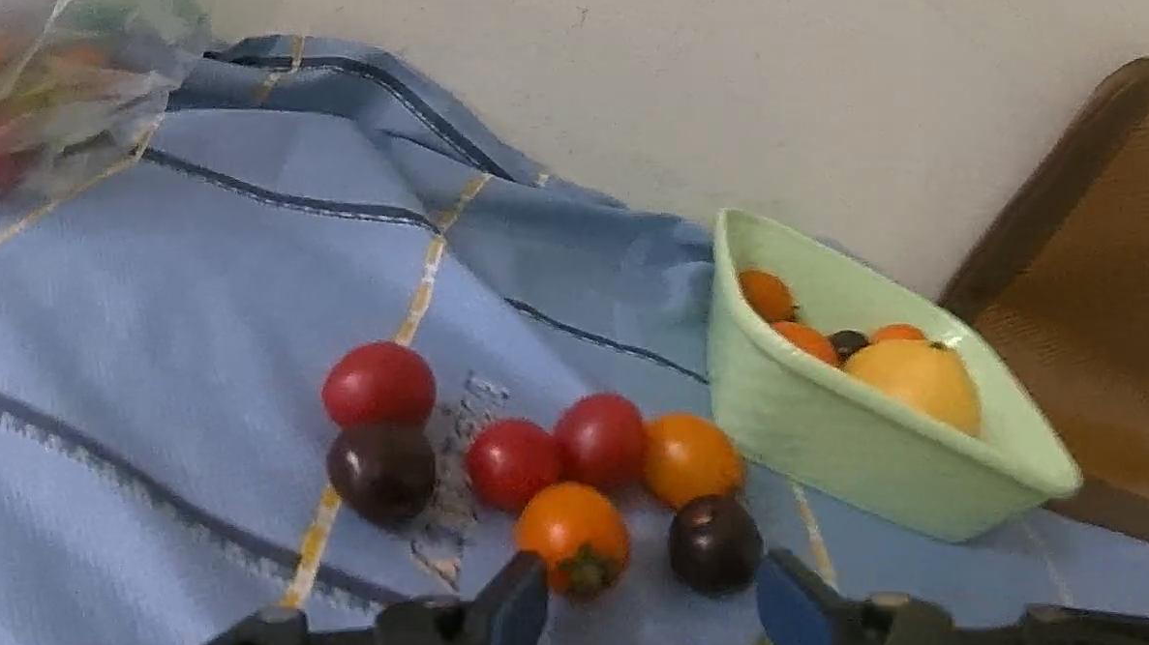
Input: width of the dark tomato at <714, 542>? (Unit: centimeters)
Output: 2.7 cm
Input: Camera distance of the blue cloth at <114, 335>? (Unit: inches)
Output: 6.6 in
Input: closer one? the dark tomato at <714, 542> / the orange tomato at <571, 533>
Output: The orange tomato
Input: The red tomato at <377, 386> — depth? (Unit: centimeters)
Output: 17.9 cm
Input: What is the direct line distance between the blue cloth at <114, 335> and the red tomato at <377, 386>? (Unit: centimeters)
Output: 8.9 cm
